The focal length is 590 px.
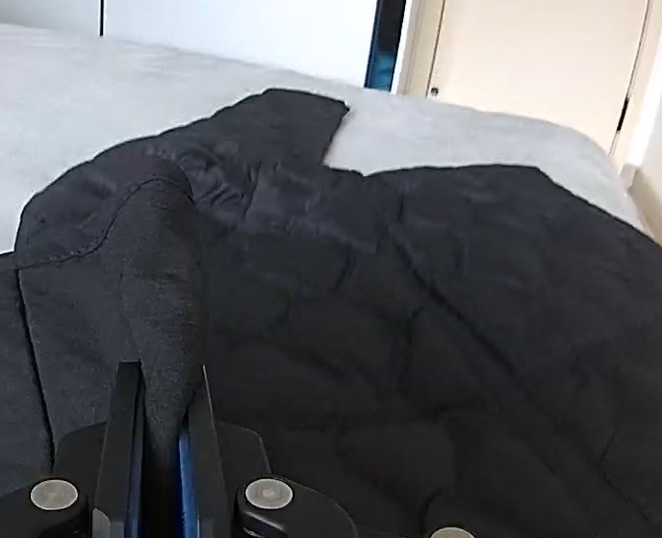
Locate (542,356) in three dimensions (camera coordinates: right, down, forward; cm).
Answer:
(13.7, 5.6, 35.7)

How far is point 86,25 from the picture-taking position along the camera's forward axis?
1646 mm

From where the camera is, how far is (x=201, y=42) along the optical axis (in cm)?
162.9

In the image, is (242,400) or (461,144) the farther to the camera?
(461,144)

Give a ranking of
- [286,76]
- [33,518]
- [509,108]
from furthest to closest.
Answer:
[509,108] → [286,76] → [33,518]

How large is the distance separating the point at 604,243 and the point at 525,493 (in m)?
0.301

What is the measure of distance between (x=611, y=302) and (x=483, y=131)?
17.75 inches

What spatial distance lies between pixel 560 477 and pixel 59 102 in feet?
2.231

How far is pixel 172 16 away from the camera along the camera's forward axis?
1600 millimetres

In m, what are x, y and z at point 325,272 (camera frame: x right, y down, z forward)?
(-0.004, 0.003, 0.404)

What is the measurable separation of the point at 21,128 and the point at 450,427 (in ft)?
1.799

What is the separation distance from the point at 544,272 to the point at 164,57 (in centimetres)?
71.5

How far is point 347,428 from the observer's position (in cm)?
28.9

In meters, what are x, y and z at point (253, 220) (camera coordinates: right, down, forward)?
(-0.059, -0.037, 0.447)

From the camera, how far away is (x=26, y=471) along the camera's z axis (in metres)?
0.205

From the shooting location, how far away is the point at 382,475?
267mm

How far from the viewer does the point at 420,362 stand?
0.345 metres

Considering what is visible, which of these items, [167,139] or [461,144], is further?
[461,144]

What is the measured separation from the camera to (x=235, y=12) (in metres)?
1.572

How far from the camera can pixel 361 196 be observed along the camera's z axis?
493mm

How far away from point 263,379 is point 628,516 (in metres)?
0.206

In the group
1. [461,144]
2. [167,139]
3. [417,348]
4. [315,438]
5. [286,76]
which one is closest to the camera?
[315,438]

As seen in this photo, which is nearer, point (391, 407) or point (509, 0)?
point (391, 407)
